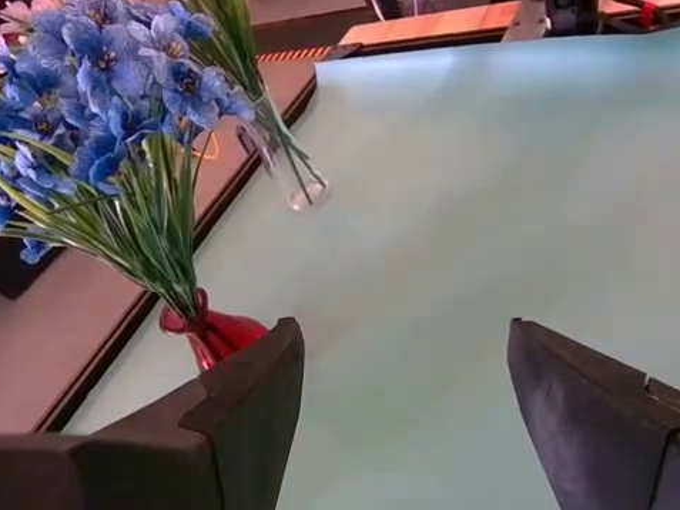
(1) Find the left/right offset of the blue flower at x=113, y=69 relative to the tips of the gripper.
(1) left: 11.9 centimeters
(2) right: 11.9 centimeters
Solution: 1
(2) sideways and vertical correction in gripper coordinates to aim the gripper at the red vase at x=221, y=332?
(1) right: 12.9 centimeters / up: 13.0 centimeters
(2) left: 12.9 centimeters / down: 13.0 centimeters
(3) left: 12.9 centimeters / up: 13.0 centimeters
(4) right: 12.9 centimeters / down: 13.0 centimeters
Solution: 2
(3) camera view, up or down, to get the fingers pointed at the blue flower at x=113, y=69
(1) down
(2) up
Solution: 2
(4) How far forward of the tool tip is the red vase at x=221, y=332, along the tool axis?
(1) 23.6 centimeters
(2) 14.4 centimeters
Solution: 1
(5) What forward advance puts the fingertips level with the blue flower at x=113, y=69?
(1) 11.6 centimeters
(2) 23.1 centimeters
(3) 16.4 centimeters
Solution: 1
